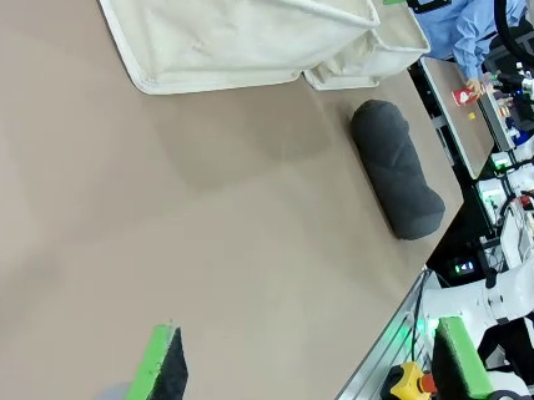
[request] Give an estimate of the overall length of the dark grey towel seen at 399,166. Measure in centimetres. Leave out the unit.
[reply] 21.0
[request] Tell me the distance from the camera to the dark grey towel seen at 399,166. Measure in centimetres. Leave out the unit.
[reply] 62.4
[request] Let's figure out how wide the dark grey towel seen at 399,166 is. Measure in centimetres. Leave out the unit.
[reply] 7.8
